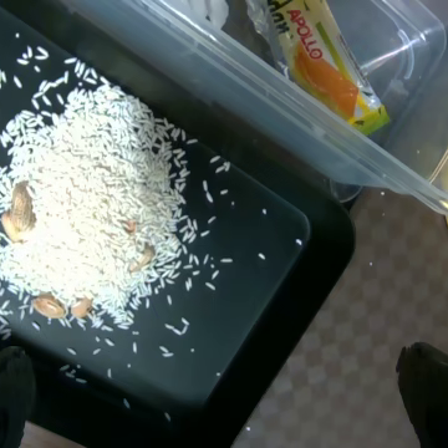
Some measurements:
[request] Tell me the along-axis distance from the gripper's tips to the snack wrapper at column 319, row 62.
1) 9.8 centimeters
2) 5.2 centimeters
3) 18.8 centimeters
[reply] 3) 18.8 centimeters
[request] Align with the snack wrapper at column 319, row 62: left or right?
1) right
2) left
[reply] 1) right
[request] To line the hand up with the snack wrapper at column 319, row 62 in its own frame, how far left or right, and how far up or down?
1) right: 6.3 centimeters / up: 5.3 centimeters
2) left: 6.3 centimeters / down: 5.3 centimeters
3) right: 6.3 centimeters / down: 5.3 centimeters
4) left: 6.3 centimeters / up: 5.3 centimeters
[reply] 1) right: 6.3 centimeters / up: 5.3 centimeters
